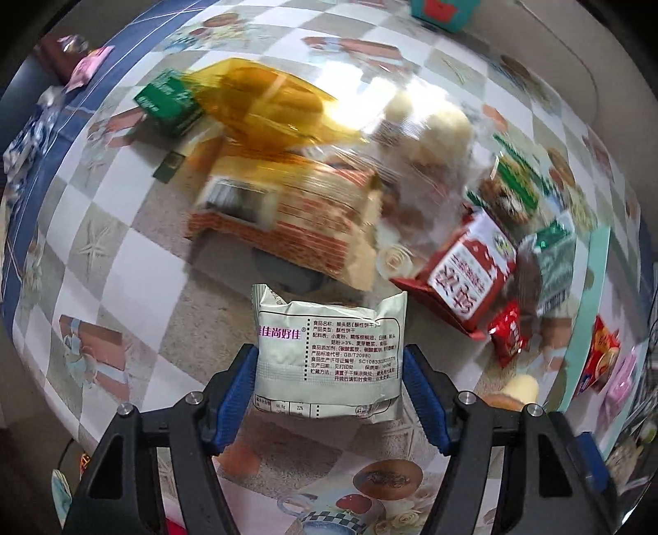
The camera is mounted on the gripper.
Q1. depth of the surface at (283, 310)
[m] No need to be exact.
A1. approximately 0.11 metres

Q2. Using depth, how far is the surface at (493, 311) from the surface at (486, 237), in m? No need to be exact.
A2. approximately 0.05 metres

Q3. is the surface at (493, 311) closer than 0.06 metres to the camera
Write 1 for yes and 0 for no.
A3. 0

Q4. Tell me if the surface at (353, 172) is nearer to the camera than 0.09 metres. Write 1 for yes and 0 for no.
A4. 0

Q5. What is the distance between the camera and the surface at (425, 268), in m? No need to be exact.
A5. approximately 0.13 metres

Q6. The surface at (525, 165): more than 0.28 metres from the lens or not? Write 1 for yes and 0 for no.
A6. 0

